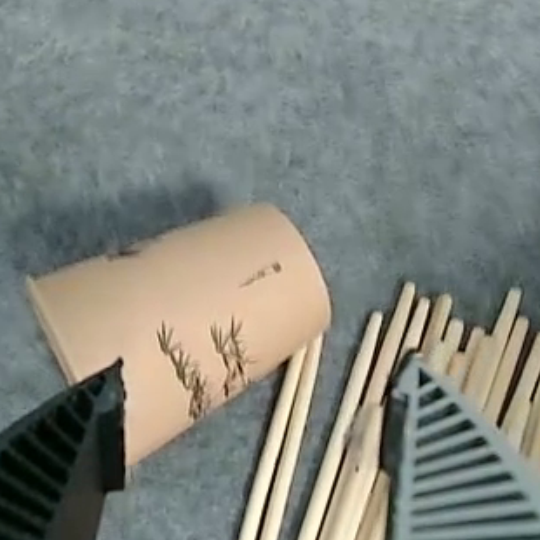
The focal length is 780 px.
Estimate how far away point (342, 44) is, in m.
0.342
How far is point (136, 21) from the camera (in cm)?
35.6
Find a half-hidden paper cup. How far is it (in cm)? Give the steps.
Position in the image: (202, 305)
Opposite edges: (68, 380), (295, 229)
Span in the image = sqrt((295 - 68)^2 + (380 - 229)^2) = 273 px
Real span ≈ 8.9 cm
Depth = focal length * real span / span in the image = 780 * 8.9 / 273 = 25.4 cm
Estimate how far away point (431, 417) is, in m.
0.109
